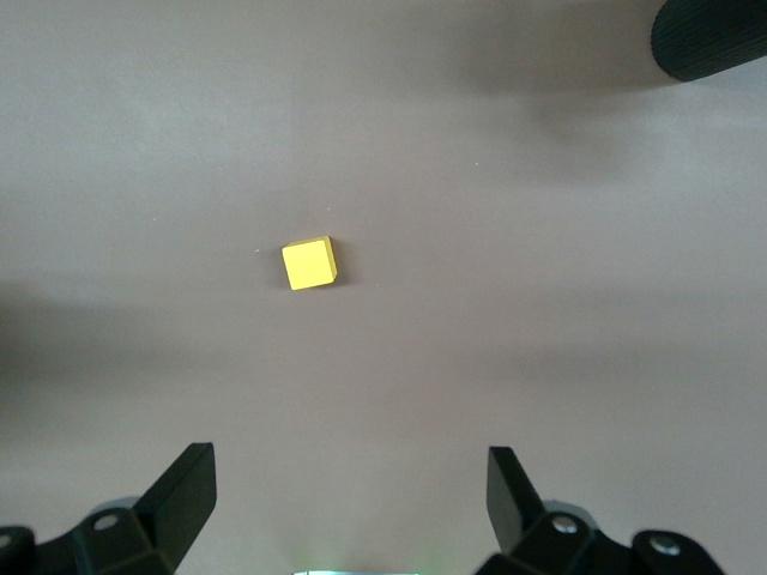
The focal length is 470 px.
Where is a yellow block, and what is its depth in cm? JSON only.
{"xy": [309, 262], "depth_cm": 52.7}
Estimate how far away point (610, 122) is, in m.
0.534
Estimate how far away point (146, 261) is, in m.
0.580
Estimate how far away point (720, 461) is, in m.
0.624
